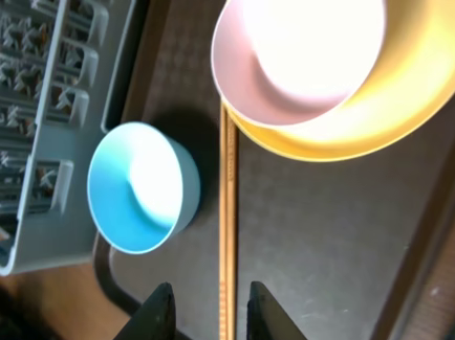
[request] Find: distance between gripper tips and the yellow plate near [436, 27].
[reply] about 0.240 m
